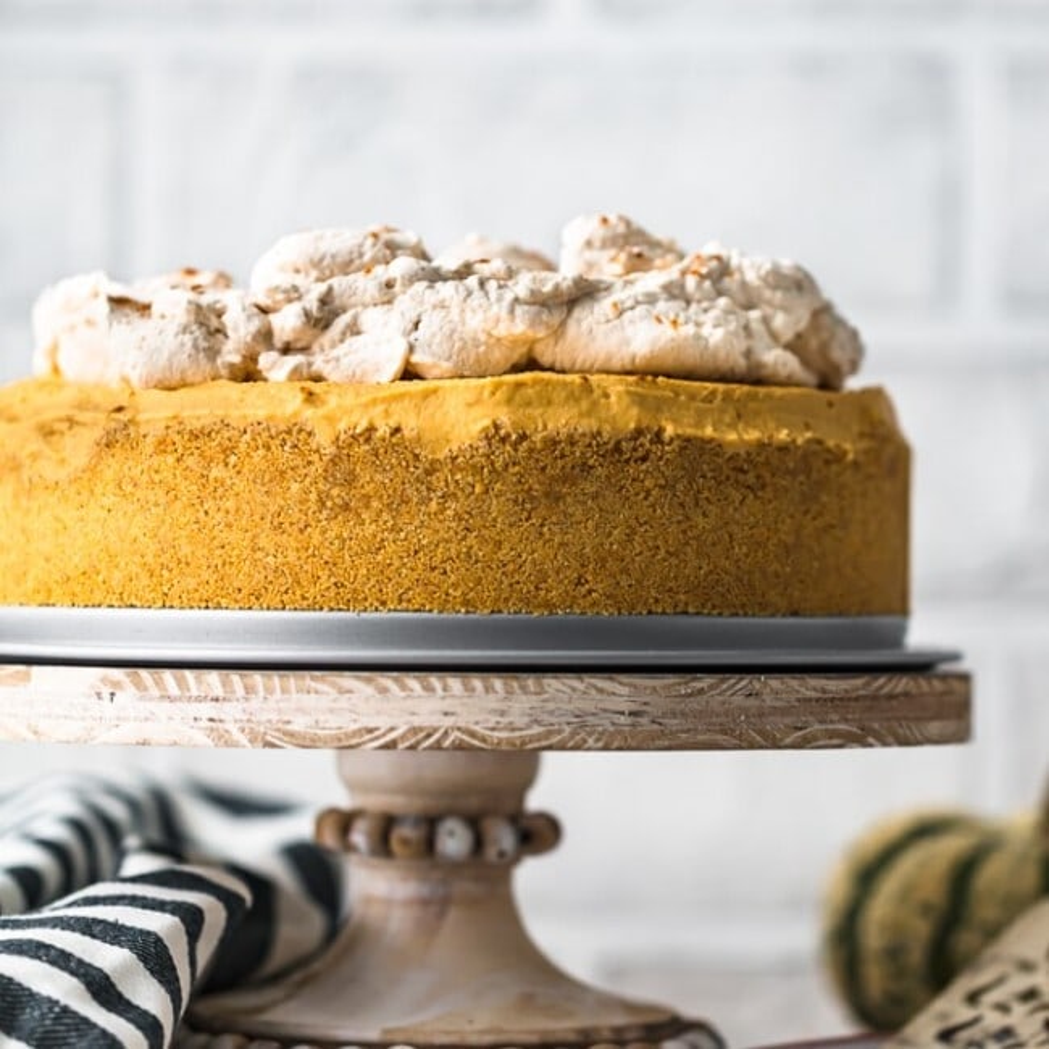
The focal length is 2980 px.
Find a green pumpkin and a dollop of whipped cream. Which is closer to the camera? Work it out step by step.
Green pumpkin: pixel (925, 906), depth: about 97.6 cm
Dollop of whipped cream: pixel (454, 312), depth: about 68.2 cm
Compare the depths: 68.2 < 97.6
Closer to the camera: dollop of whipped cream
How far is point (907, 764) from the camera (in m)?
1.290
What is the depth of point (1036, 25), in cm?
127.6
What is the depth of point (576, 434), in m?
0.676
